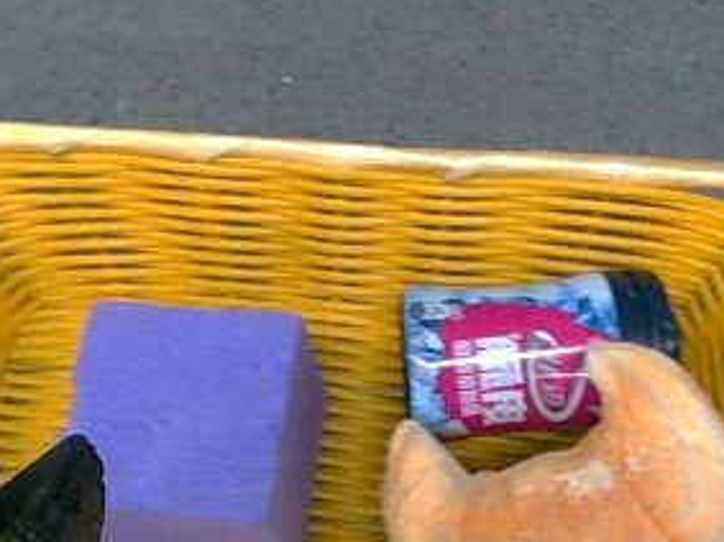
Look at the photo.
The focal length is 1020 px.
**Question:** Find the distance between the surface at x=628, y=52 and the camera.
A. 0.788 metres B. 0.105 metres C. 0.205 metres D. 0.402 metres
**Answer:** D. 0.402 metres

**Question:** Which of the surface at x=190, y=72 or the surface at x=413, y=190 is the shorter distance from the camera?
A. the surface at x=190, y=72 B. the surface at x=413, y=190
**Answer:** B. the surface at x=413, y=190

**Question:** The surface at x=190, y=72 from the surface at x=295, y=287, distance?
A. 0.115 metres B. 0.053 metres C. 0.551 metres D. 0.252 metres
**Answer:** A. 0.115 metres

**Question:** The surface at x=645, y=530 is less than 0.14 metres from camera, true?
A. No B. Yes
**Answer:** A. No

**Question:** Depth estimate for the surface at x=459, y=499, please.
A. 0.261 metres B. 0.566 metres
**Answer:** A. 0.261 metres

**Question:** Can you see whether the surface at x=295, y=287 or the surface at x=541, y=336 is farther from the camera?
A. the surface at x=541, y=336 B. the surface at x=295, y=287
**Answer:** B. the surface at x=295, y=287

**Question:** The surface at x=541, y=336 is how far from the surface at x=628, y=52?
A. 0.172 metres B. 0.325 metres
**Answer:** A. 0.172 metres

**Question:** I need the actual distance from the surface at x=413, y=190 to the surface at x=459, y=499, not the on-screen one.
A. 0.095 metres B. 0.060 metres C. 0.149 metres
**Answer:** A. 0.095 metres

